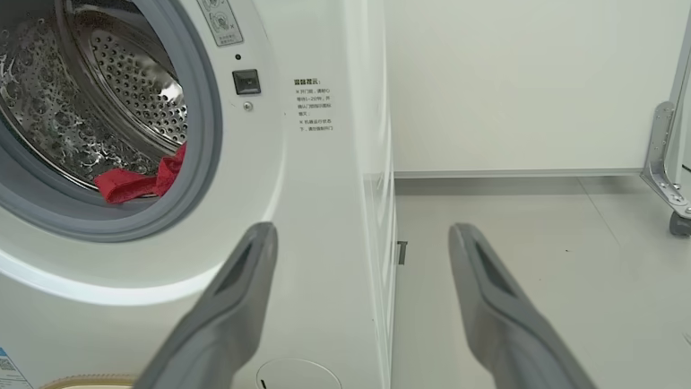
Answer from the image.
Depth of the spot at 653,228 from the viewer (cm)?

88.7 cm.

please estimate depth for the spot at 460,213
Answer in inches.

38.9 in.

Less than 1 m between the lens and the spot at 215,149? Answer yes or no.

Yes.

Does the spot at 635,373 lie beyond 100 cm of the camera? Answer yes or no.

No.

